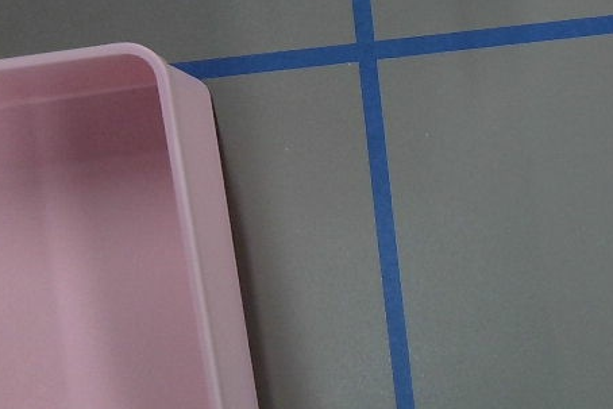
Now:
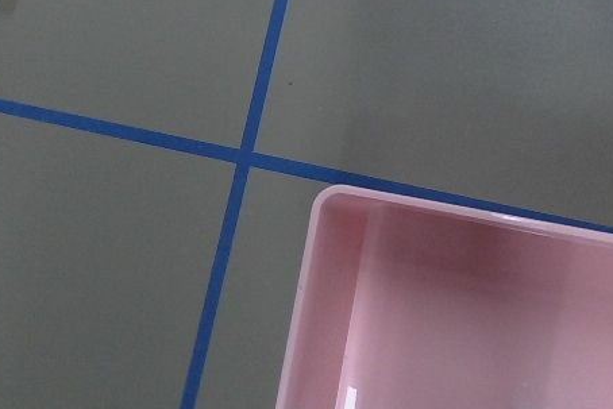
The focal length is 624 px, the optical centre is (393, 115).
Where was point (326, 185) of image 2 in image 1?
out of view
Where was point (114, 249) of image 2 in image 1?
out of view
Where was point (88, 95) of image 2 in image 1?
out of view
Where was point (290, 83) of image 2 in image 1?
out of view
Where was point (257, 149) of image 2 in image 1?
out of view
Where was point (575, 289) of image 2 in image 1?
[51, 157]
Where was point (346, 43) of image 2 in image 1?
out of view
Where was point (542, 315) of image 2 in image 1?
[24, 199]
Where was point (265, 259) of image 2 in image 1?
out of view
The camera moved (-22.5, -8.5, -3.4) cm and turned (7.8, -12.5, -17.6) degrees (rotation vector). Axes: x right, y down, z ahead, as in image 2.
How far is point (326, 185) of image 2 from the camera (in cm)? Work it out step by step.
Same point in image 1: out of view, so can't triangulate
Depth ≈ 42.7 cm
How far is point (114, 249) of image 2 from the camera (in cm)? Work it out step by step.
Same point in image 1: out of view, so can't triangulate
Depth ≈ 44.6 cm
